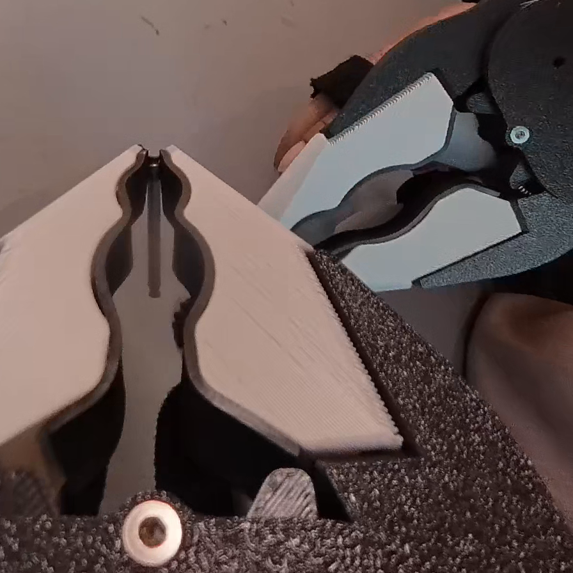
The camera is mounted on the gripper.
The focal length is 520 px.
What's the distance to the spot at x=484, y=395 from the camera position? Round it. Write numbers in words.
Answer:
thirty-six centimetres
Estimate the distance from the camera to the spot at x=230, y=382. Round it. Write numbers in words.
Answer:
eight centimetres
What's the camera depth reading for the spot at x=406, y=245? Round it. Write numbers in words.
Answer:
twenty centimetres
